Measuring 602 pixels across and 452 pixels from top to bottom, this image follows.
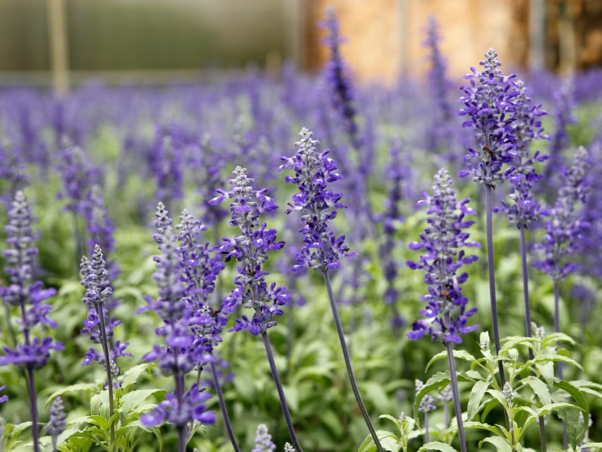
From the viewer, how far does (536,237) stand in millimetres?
6094

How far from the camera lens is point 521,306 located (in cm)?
527

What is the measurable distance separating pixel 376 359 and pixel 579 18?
14.5 m

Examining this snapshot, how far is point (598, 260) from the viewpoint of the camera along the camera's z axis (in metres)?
6.00

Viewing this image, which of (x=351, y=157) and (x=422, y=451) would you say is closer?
(x=422, y=451)

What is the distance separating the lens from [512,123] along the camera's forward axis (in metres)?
2.81

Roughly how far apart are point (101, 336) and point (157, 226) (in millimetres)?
562

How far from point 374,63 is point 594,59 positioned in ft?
25.9

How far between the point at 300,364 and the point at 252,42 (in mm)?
20427

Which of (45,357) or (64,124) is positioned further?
(64,124)

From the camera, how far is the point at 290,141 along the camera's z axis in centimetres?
808

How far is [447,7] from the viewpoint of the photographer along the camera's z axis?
61.8ft

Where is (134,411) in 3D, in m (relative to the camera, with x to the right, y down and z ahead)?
(-0.67, 0.75, 2.58)

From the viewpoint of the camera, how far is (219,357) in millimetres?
4311

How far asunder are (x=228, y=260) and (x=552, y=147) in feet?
9.82

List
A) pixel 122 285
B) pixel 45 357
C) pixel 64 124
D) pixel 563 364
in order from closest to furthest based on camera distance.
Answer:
pixel 45 357, pixel 563 364, pixel 122 285, pixel 64 124

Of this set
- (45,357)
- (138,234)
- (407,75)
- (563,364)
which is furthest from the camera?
(407,75)

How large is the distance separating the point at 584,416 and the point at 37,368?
2.23 meters

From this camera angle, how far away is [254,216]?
8.29 feet

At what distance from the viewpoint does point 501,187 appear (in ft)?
21.2

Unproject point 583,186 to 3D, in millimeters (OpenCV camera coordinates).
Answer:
(1605, -227, 3570)

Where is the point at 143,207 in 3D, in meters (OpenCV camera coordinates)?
(-1.83, -0.21, 7.41)

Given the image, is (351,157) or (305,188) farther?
(351,157)
